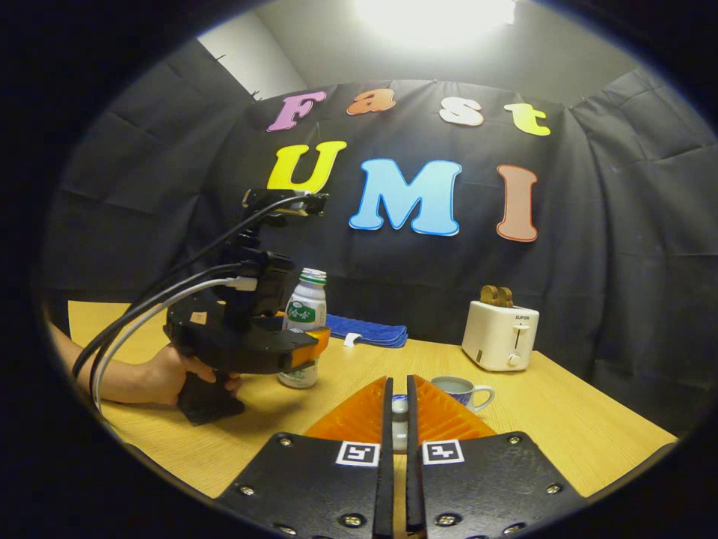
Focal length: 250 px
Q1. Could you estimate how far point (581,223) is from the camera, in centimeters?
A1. 50.6 centimeters

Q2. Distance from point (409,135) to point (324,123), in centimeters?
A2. 40.6 centimeters

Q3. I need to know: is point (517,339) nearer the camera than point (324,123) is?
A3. yes

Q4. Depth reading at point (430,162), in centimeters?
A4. 72.0 centimeters

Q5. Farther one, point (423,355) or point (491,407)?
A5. point (423,355)

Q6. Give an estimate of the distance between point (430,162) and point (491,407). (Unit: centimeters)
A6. 80.7 centimeters

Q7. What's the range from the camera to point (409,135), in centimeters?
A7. 75.9 centimeters

